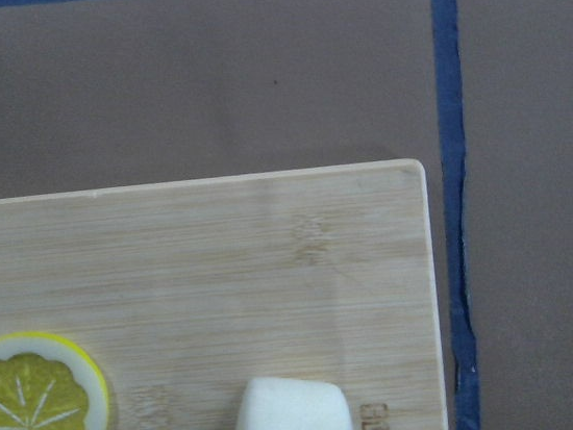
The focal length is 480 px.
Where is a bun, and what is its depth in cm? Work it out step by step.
Position in the image: (291, 406)
Endpoints: (241, 403), (347, 403)
Apparent span = 347 - 241 = 106 px
Real span: about 3.3 cm
Depth = focal length * real span / apparent span = 480 * 3.3 / 106 = 14.9 cm
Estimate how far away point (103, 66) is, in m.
0.186
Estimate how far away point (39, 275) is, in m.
0.172
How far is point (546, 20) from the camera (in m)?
0.178
